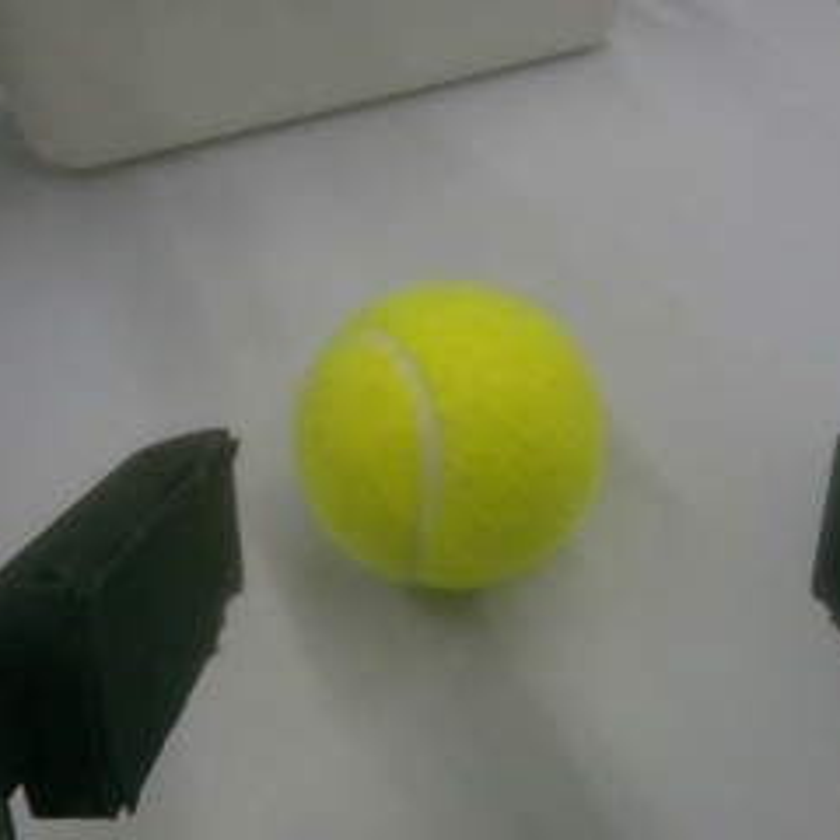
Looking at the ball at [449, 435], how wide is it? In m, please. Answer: 0.063 m
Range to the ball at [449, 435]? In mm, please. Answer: 139 mm
